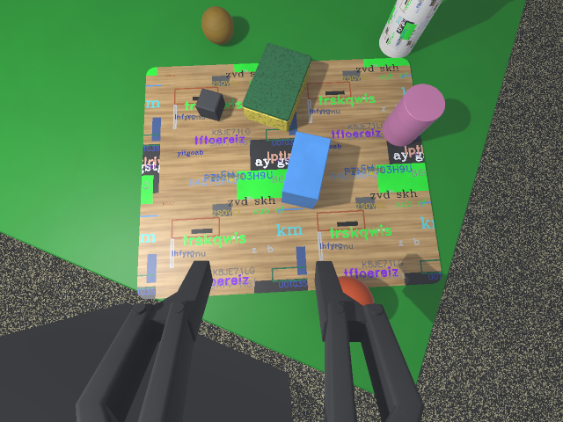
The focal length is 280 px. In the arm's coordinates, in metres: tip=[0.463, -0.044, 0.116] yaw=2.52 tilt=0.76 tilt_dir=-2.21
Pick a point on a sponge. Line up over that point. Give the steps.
Sponge: pixel (277, 87)
Where the gripper would land, going straight down: (272, 265)
Offset right in the picture: about 0.005 m
Offset up in the picture: about 0.214 m
Picture right, in the arm's axes = (cos(yaw), sin(yaw)) = (cos(2.52), sin(2.52)) = (-0.813, 0.582)
Picture up, in the arm's axes = (-sin(yaw), cos(yaw)) = (-0.582, -0.813)
Move = offset right * picture right + offset up * picture up = 0.005 * (-0.813, 0.582) + 0.214 * (-0.582, -0.813) = (-0.129, -0.171) m
Goal = tip + move = (0.463, -0.044) + (-0.129, -0.171) = (0.334, -0.215) m
Distance to move = sqrt((-0.129)^2 + (-0.171)^2) = 0.214 m
Already lined up (within 0.02 m)? 0.214 >= 0.02, so no
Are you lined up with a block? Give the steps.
Block: pixel (305, 170)
Where the gripper would land, going straight down: (272, 265)
Offset right in the picture: about 0.036 m
Offset up in the picture: about 0.102 m
Picture right, in the arm's axes = (cos(yaw), sin(yaw)) = (cos(2.52), sin(2.52)) = (-0.813, 0.582)
Picture up, in the arm's axes = (-sin(yaw), cos(yaw)) = (-0.582, -0.813)
Move = offset right * picture right + offset up * picture up = 0.036 * (-0.813, 0.582) + 0.102 * (-0.582, -0.813) = (-0.089, -0.062) m
Goal = tip + move = (0.463, -0.044) + (-0.089, -0.062) = (0.374, -0.106) m
Distance to move = sqrt((-0.089)^2 + (-0.062)^2) = 0.108 m
Lined up (within 0.02 m)? 0.108 >= 0.02, so no
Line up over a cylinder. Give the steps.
Cylinder: pixel (413, 114)
Where the gripper would land, going straight down: (272, 265)
Offset right in the picture: about 0.153 m
Offset up in the picture: about 0.161 m
Picture right, in the arm's axes = (cos(yaw), sin(yaw)) = (cos(2.52), sin(2.52)) = (-0.813, 0.582)
Picture up, in the arm's axes = (-sin(yaw), cos(yaw)) = (-0.582, -0.813)
Move = offset right * picture right + offset up * picture up = 0.153 * (-0.813, 0.582) + 0.161 * (-0.582, -0.813) = (-0.218, -0.042) m
Goal = tip + move = (0.463, -0.044) + (-0.218, -0.042) = (0.245, -0.086) m
Distance to move = sqrt((-0.218)^2 + (-0.042)^2) = 0.222 m
Already lined up (within 0.02 m)? 0.222 >= 0.02, so no
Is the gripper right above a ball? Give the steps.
Ball: pixel (217, 25)
Where the gripper would land, going straight down: (272, 265)
Offset right in the picture: about -0.071 m
Offset up in the picture: about 0.302 m
Picture right, in the arm's axes = (cos(yaw), sin(yaw)) = (cos(2.52), sin(2.52)) = (-0.813, 0.582)
Picture up, in the arm's axes = (-sin(yaw), cos(yaw)) = (-0.582, -0.813)
Move = offset right * picture right + offset up * picture up = -0.071 * (-0.813, 0.582) + 0.302 * (-0.582, -0.813) = (-0.118, -0.287) m
Goal = tip + move = (0.463, -0.044) + (-0.118, -0.287) = (0.345, -0.331) m
Distance to move = sqrt((-0.118)^2 + (-0.287)^2) = 0.310 m
Lined up (within 0.02 m)? 0.310 >= 0.02, so no
